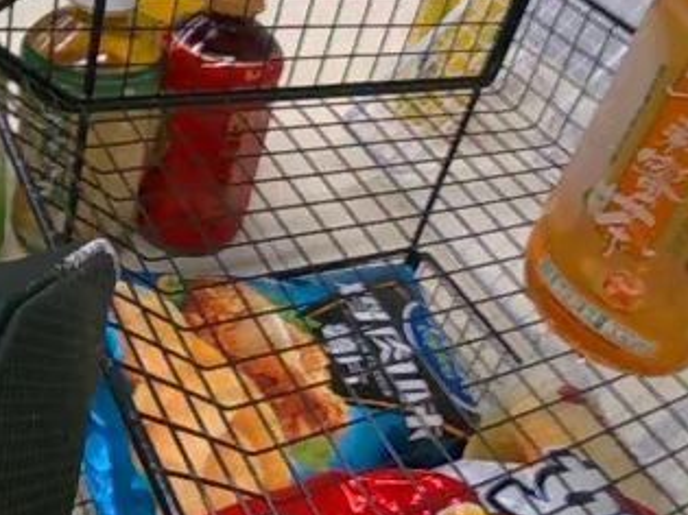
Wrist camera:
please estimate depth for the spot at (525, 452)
26.9cm.

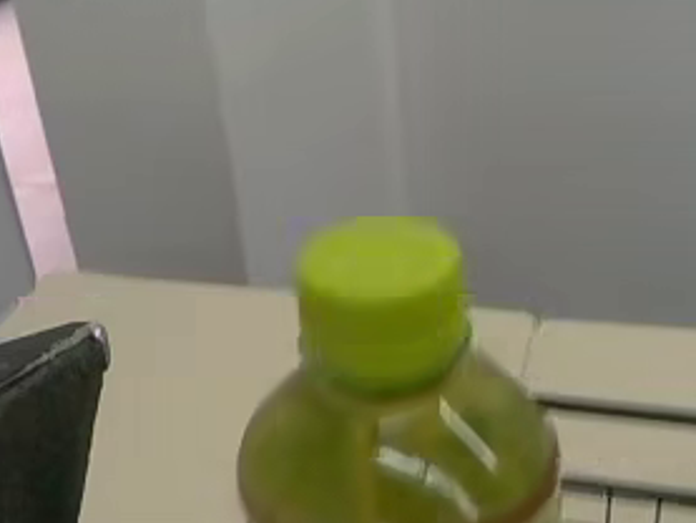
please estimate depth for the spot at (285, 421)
18.5cm.

